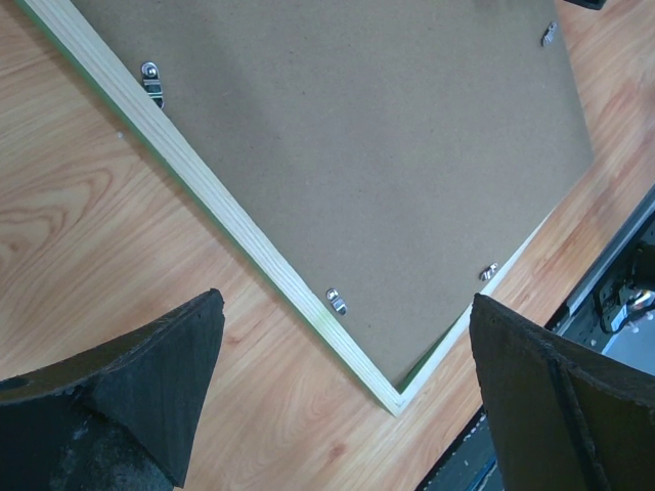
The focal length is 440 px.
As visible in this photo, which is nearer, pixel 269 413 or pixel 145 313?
pixel 145 313

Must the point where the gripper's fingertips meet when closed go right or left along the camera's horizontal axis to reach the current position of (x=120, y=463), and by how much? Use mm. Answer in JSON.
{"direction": "left", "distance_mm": 45}

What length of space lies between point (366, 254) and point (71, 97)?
7.96 inches

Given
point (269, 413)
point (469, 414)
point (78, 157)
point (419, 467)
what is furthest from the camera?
point (469, 414)

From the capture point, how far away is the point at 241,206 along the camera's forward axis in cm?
26.7

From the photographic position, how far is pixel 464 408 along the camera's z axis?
0.440m

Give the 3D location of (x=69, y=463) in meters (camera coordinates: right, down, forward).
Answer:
(-0.039, 0.033, 0.068)

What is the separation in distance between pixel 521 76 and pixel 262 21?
254 millimetres

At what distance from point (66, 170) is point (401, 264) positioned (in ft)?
0.755

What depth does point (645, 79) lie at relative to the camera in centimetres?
53.2

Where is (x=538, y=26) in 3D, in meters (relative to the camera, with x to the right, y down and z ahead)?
(0.196, -0.204, 0.400)

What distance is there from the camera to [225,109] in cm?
25.3

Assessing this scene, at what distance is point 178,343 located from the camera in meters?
0.110

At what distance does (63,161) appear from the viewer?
22.5 cm

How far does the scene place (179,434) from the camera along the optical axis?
11.3 centimetres

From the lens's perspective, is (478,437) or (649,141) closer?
(478,437)

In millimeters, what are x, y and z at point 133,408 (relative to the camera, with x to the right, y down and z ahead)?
(-38, 32, 88)

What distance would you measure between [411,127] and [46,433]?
306mm

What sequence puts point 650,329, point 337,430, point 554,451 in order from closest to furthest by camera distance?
point 554,451
point 337,430
point 650,329

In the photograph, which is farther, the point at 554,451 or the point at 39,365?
the point at 39,365

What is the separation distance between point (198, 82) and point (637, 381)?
237mm

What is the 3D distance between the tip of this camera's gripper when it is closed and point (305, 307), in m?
0.149

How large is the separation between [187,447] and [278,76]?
0.213 metres

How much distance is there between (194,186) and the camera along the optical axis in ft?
0.797

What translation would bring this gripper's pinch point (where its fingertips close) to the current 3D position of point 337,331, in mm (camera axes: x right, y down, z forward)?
(1, 42, 164)

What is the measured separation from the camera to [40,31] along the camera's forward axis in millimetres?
211

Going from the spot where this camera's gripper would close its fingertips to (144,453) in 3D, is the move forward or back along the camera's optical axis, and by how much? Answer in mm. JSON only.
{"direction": "back", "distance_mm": 56}
